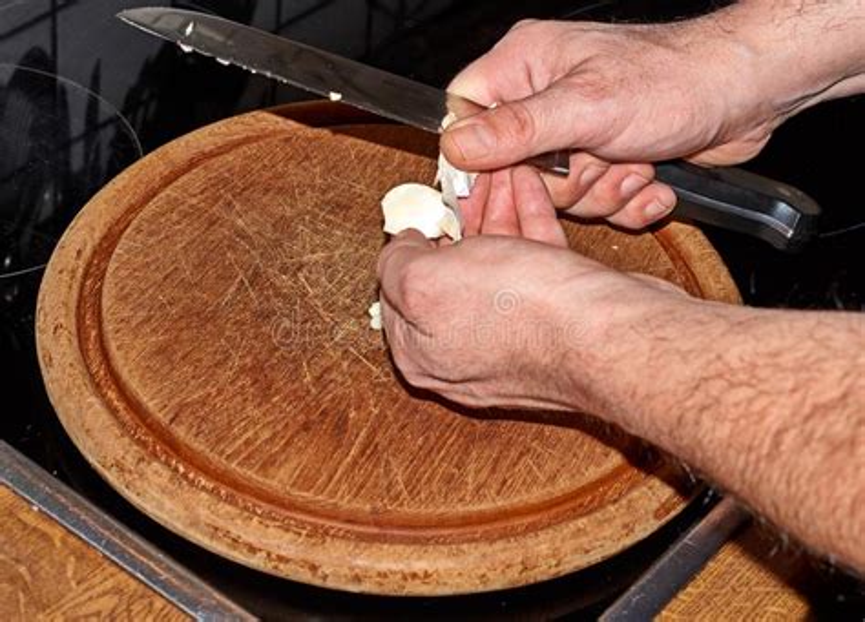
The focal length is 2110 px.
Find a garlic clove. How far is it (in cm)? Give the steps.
Position in the image: (416, 210)
Edge pixels: (382, 201), (458, 227)
Size in the image = sqrt((458 - 382)^2 + (227 - 201)^2) = 80 px
Actual size: about 3.3 cm
Depth = focal length * actual size / size in the image = 2110 * 3.3 / 80 = 87.0 cm
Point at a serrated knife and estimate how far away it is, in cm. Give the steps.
Position in the image: (429, 112)
Edge pixels: (123, 13), (812, 227)
Size in the image = sqrt((812 - 123)^2 + (227 - 13)^2) = 721 px
Actual size: about 29.5 cm
Depth = focal length * actual size / size in the image = 2110 * 29.5 / 721 = 86.3 cm
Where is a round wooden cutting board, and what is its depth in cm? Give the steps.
Position in the image: (307, 383)
Edge pixels: (66, 241), (641, 537)
Size in the image = sqrt((641 - 66)^2 + (537 - 241)^2) = 647 px
Actual size: about 25.8 cm
Depth = focal length * actual size / size in the image = 2110 * 25.8 / 647 = 84.1 cm
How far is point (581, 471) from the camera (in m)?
0.83
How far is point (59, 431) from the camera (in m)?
0.84
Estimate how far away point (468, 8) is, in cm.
105.4
